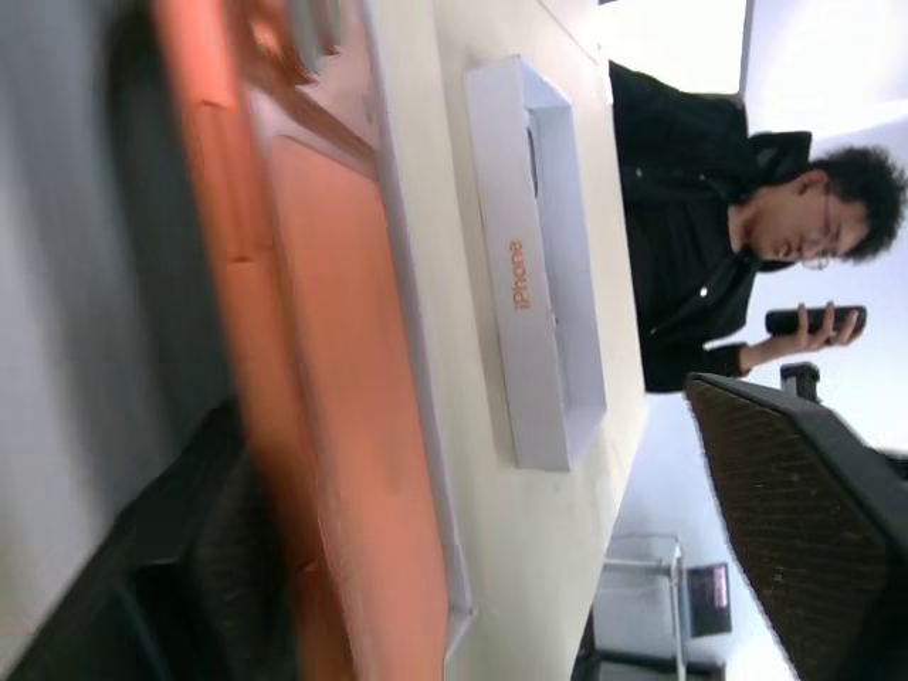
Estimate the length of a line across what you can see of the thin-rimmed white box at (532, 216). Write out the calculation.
Real size ≈ 18.9 cm
Edges: (513, 57), (564, 470)
Size in the image = √((564 − 513)² + (470 − 57)²) = 416 px
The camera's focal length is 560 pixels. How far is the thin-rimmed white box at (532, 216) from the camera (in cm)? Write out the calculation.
Depth = focal length × real size ÷ size in the image = 560 × 18.9 ÷ 416 = 25.4 cm
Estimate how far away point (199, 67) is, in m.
0.065
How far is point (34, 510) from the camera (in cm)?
6.8
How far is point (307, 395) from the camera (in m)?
0.073
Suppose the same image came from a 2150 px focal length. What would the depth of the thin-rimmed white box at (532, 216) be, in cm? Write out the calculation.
Depth = focal length × real size ÷ size in the image = 2150 × 18.9 ÷ 416 = 97.7 cm
